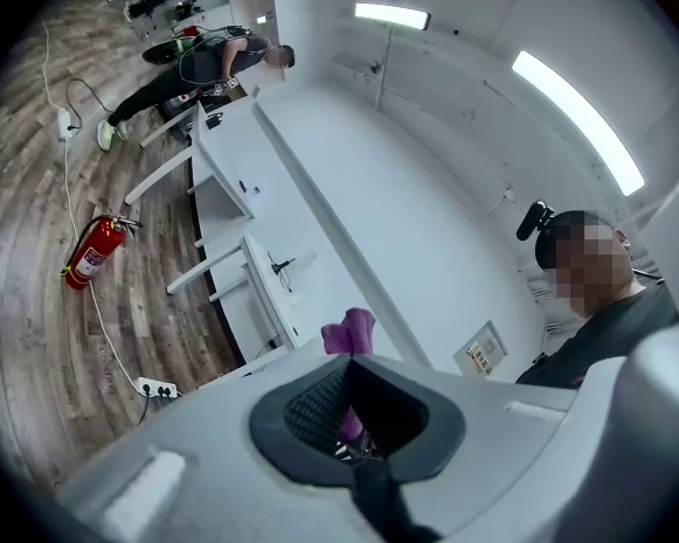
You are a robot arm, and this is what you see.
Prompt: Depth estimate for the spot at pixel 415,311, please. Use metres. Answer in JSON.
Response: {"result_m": 1.38}

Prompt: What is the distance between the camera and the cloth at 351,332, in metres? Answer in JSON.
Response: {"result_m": 0.18}

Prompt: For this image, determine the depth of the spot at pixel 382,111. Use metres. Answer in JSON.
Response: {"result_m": 2.09}

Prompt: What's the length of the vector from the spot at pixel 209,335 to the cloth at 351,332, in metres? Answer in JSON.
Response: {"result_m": 1.54}

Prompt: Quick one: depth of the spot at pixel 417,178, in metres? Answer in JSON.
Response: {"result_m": 1.76}

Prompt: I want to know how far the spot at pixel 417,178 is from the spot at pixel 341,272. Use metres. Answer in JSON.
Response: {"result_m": 1.39}

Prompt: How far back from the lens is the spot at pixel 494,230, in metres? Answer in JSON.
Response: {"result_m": 1.60}

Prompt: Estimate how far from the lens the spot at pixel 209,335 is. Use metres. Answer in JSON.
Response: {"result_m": 1.21}

